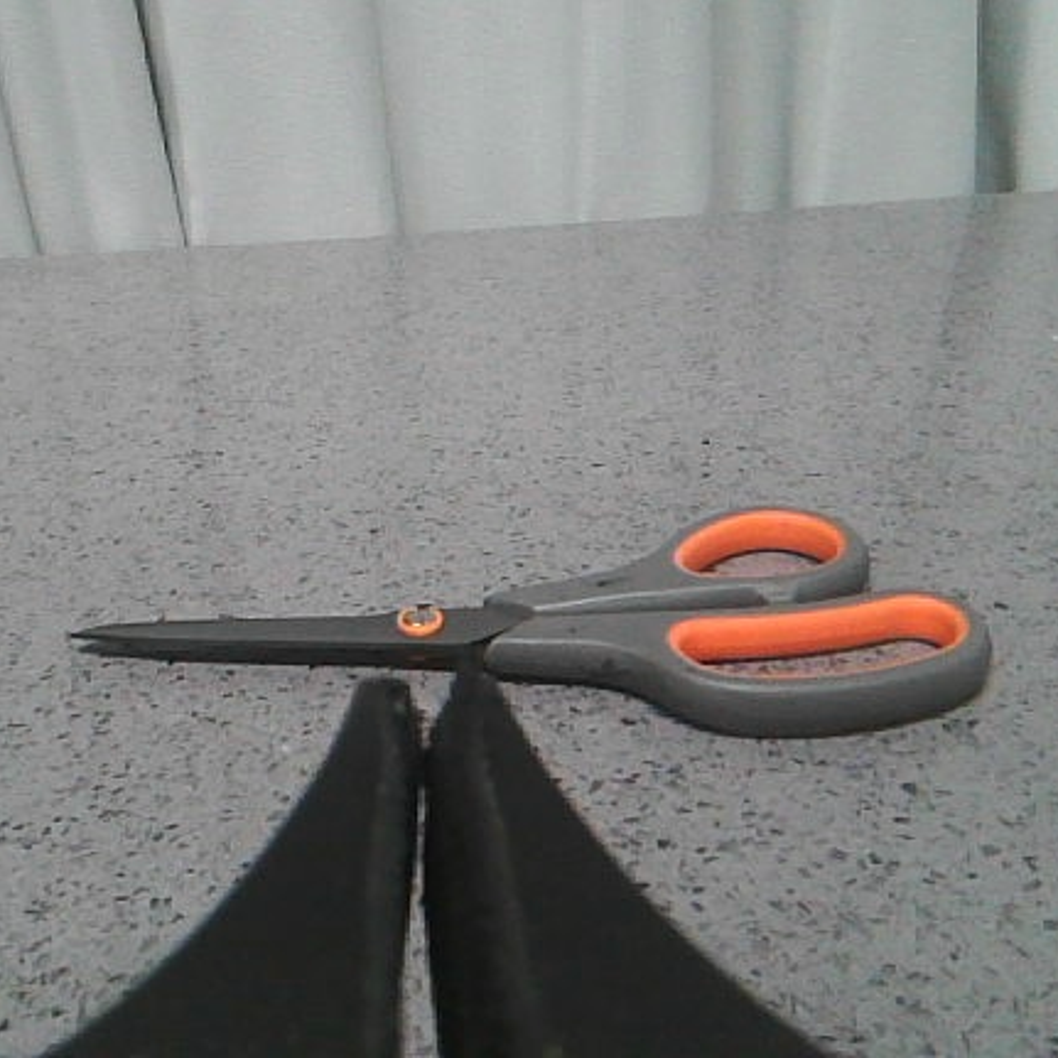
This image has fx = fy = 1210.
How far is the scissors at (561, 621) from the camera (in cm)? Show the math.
Actual size ~ 18.5 cm
Edge pixels: (148, 621), (983, 621)
Size in the image = 983 - 148 = 835 px
Distance = focal length * actual size / size in the image = 1210 * 18.5 / 835 = 26.8 cm
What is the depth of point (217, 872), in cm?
21.7
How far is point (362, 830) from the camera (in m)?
0.08
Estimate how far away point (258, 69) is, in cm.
55.7
